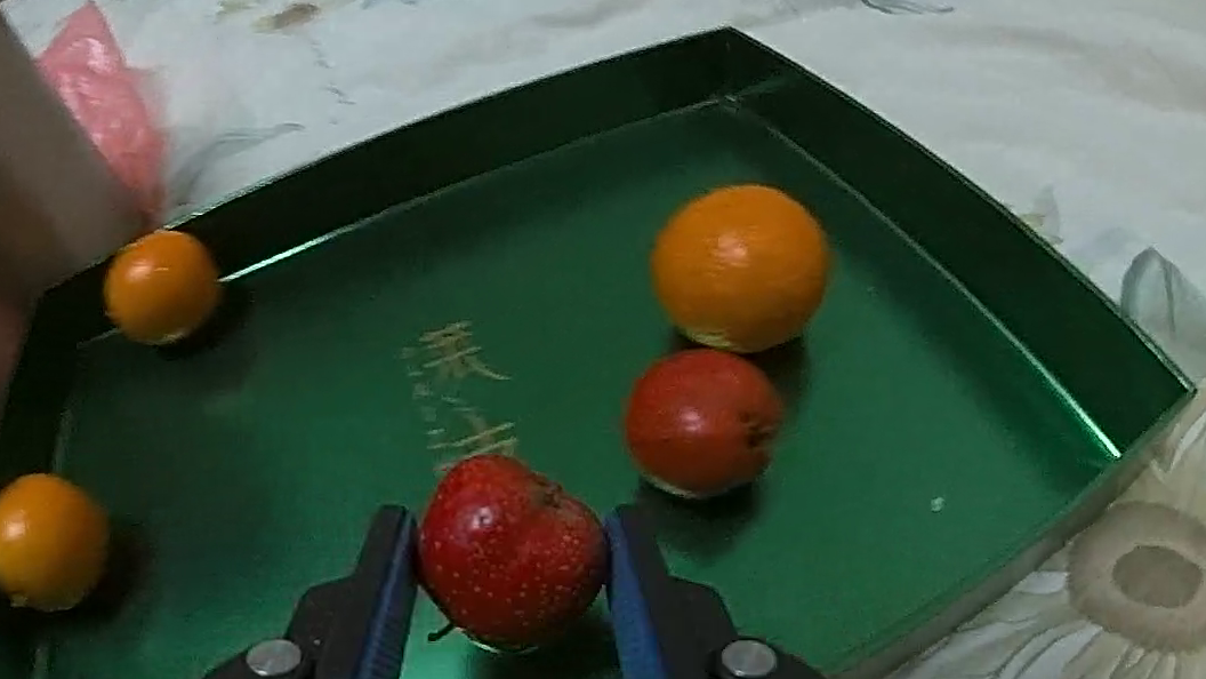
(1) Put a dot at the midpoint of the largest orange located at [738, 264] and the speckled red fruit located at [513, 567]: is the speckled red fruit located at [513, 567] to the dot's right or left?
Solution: Left
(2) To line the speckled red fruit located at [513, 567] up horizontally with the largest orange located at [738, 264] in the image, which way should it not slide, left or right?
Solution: Left
